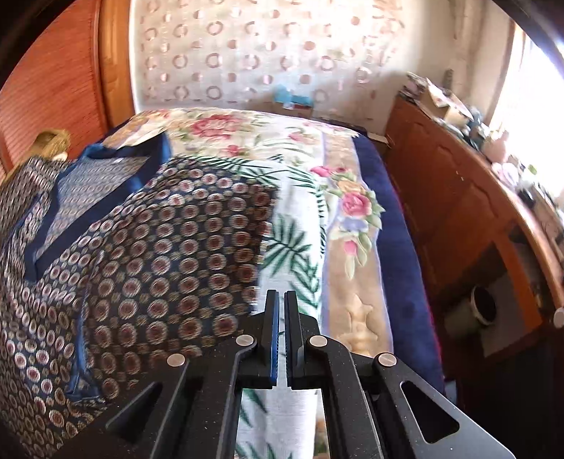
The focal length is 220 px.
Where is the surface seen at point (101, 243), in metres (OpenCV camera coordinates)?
(-0.181, 0.011, 0.172)

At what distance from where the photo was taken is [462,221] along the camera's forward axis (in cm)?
82.8

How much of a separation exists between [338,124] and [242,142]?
108.0 centimetres

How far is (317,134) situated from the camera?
106.8 cm

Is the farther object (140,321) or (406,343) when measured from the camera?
(406,343)

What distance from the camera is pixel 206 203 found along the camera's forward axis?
0.218 m

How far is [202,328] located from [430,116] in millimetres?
1587

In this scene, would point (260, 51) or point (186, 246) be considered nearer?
point (186, 246)

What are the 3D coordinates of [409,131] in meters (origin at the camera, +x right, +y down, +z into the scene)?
(0.918, -0.721, 1.333)

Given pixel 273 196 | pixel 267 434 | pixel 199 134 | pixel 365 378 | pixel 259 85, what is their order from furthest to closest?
pixel 259 85
pixel 199 134
pixel 273 196
pixel 267 434
pixel 365 378

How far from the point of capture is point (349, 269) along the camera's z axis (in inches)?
20.78

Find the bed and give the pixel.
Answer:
(320,197)

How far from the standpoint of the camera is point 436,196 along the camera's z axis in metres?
1.048

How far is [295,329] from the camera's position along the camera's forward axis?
0.088 metres

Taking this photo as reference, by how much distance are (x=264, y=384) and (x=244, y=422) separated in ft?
0.243

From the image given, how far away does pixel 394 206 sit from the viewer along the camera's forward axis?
729mm

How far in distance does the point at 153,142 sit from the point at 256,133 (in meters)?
0.793

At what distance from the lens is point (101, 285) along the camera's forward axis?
136mm
